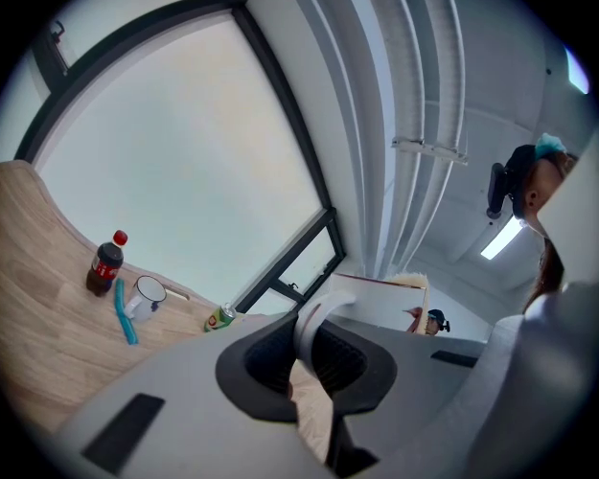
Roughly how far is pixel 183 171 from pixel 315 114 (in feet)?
2.516

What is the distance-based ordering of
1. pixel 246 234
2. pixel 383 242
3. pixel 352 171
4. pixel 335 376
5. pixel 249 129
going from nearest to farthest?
pixel 335 376 → pixel 249 129 → pixel 352 171 → pixel 246 234 → pixel 383 242

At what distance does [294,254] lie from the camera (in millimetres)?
1264

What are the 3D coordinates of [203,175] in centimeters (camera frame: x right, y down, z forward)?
(-48.4, -32.6, 62.7)

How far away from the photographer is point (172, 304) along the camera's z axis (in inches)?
13.78

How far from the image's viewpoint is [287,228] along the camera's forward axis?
119.4cm

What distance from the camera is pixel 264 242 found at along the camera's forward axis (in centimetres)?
109.0

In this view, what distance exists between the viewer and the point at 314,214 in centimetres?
133.8

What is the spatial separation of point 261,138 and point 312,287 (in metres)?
1.649

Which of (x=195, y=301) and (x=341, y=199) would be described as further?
(x=341, y=199)

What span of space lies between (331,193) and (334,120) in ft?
1.999

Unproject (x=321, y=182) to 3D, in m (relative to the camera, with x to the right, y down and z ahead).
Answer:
(0.177, -0.461, 1.123)

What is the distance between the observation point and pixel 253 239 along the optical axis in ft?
3.322

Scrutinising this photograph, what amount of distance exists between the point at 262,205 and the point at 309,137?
55.9 centimetres

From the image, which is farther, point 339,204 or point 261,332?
point 339,204

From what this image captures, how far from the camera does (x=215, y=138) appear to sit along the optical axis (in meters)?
0.580

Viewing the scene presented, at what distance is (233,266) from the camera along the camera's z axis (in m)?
0.989

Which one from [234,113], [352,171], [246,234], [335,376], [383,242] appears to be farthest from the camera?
[383,242]

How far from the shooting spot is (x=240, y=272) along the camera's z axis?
105.1 cm

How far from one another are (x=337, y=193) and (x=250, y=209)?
69.9cm

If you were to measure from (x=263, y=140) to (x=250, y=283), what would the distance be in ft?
3.487

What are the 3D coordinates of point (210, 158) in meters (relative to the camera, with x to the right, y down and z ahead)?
(-0.447, -0.410, 0.612)
